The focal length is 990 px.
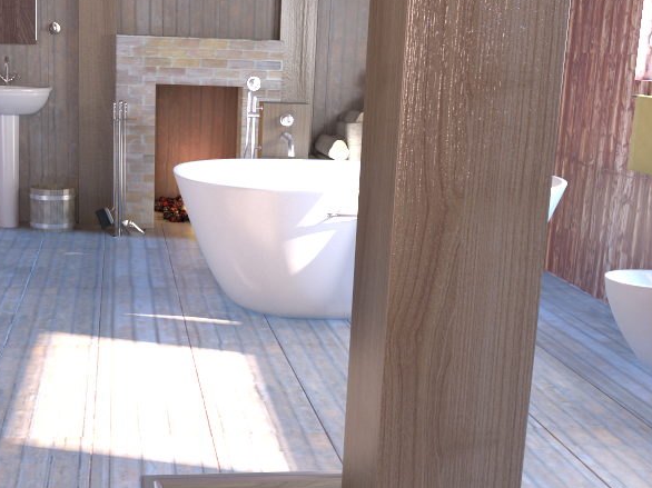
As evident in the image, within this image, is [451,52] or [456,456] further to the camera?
[456,456]

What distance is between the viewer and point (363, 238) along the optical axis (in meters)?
1.78

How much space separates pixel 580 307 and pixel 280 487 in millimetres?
2778

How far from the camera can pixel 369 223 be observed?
68.1 inches

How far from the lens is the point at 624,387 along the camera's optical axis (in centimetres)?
399

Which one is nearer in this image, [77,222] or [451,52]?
[451,52]

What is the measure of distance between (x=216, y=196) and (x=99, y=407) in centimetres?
131

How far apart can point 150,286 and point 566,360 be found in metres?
2.16

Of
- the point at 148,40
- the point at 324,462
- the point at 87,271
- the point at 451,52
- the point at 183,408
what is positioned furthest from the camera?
the point at 148,40

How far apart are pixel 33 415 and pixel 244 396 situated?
0.77 metres

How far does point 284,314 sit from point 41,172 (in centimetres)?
286

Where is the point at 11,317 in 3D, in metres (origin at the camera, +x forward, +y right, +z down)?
(4.46, -1.45, 0.34)

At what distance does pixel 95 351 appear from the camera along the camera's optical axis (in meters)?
4.04

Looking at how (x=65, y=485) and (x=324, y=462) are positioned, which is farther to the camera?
(x=324, y=462)

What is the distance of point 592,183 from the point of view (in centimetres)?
553

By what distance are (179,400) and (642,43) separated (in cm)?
303

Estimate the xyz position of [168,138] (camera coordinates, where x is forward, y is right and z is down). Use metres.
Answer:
(8.03, -1.29, -0.87)

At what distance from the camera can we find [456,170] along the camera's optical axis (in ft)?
5.18

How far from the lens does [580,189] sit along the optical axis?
5679mm

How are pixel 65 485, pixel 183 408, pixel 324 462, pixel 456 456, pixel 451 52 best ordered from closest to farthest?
pixel 451 52, pixel 456 456, pixel 65 485, pixel 324 462, pixel 183 408

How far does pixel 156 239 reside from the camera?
20.9 ft

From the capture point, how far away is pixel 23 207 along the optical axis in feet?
22.2

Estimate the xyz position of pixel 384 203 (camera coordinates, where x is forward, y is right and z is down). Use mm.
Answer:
(1635, 95, -66)
